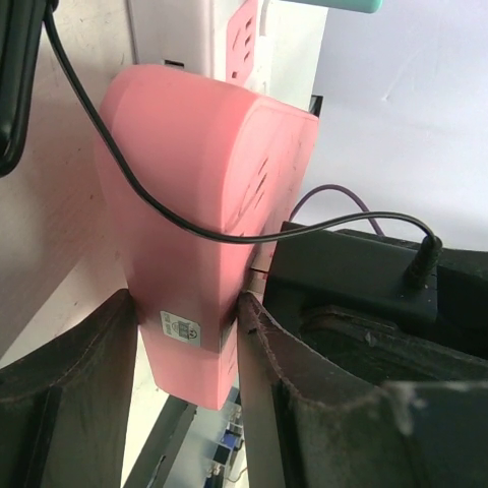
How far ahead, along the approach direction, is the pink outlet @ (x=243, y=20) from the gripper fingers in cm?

8.1

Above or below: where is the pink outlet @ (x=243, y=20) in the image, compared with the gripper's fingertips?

above

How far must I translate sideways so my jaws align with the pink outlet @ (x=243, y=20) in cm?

1.9 right

